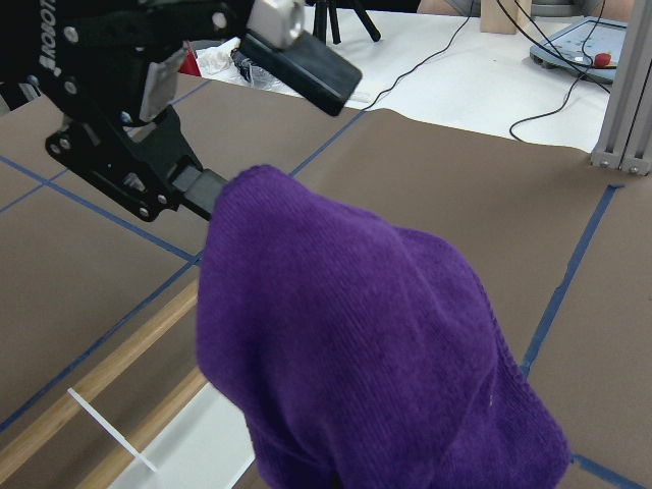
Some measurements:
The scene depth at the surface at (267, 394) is 14 cm.
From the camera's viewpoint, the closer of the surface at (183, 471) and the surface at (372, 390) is the surface at (372, 390).
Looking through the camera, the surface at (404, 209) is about 61 cm away.
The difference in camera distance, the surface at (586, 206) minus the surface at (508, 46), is -57 cm.
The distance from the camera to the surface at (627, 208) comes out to 54 cm.
